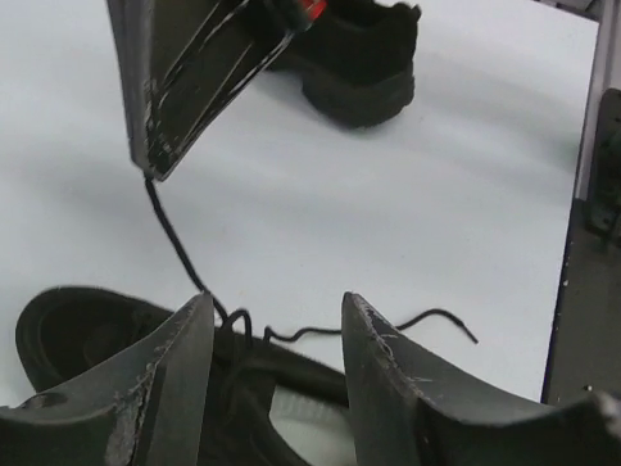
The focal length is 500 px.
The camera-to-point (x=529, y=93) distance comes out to 569 mm.
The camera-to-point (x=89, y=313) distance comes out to 309 mm.
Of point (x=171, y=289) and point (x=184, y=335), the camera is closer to point (x=184, y=335).
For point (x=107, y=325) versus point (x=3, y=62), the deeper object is point (x=3, y=62).
